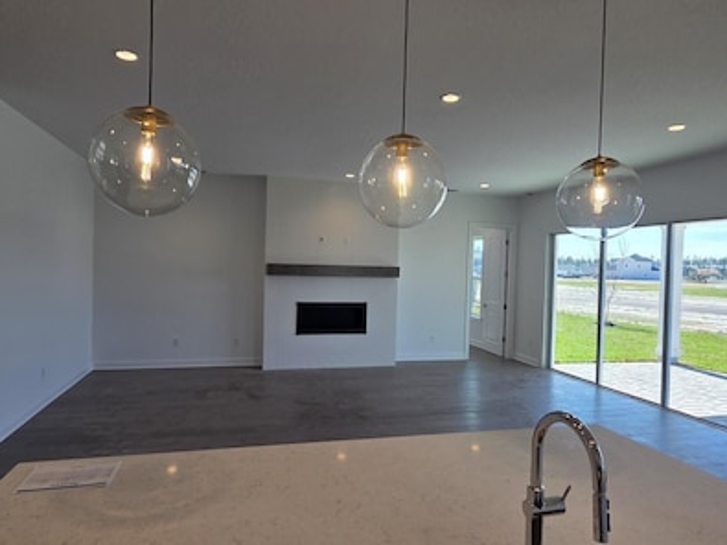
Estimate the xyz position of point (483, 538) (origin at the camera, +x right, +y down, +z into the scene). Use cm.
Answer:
(31, 69, 119)

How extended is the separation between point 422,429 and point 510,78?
3181mm

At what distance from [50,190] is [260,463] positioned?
15.4 ft

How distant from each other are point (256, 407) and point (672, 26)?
4.71 m

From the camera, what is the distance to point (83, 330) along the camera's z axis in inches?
241

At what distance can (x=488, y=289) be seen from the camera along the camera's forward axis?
346 inches

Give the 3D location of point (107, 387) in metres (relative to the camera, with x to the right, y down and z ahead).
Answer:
(-3.14, 1.41, 5.63)

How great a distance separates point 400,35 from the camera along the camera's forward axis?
8.32 feet

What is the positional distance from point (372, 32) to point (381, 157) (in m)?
1.04

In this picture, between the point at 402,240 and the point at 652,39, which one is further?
the point at 402,240

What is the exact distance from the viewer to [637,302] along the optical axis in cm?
589

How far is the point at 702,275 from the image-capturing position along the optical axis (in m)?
5.09

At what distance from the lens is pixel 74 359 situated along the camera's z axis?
5.79 metres

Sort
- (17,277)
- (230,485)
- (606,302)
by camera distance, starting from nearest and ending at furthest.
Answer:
1. (230,485)
2. (17,277)
3. (606,302)

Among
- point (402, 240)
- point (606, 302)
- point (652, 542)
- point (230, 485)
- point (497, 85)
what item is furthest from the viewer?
point (402, 240)

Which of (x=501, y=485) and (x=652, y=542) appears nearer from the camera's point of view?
(x=652, y=542)

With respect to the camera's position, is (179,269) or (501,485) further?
(179,269)

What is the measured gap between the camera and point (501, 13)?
2.29m

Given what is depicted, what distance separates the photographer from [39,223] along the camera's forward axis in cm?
459

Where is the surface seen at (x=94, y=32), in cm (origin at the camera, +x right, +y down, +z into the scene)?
(-149, -133, 254)

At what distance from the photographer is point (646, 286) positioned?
18.8ft

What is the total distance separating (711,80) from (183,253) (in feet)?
20.7

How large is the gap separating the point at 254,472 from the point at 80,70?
2.97 metres
